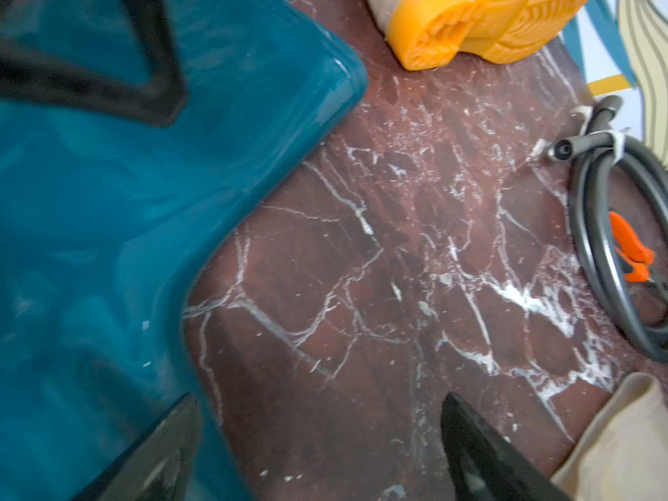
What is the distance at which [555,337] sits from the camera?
0.913 ft

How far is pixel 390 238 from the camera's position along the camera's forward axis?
22.2 cm

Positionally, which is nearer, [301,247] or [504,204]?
[301,247]

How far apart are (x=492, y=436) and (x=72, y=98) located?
0.129 meters

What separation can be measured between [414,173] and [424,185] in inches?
0.50

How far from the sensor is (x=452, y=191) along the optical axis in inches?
10.14

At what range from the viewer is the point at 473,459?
0.079m

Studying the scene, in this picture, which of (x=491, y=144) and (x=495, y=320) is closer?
(x=495, y=320)

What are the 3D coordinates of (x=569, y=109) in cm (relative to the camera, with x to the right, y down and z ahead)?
(28.9, -16.2, 36.0)

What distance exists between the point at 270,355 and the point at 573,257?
1.069 ft

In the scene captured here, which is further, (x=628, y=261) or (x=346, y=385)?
(x=628, y=261)

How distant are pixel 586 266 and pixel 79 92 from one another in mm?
404

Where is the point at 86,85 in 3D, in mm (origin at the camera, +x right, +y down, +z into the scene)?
(-60, -37, 64)

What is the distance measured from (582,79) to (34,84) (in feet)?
1.772

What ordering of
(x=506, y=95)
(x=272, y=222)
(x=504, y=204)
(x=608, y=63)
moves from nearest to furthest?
1. (x=272, y=222)
2. (x=504, y=204)
3. (x=506, y=95)
4. (x=608, y=63)

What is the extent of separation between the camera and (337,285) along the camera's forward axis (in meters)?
0.198

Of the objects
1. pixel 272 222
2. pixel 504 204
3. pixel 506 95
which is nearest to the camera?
pixel 272 222

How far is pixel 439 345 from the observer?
0.734 ft

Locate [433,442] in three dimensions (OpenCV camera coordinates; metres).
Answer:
(0.071, 0.128, 0.208)

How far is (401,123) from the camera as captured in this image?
24.7 cm

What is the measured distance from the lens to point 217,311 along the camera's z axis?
0.538ft

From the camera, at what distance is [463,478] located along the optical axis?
82 mm

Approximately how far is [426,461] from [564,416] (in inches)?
6.09
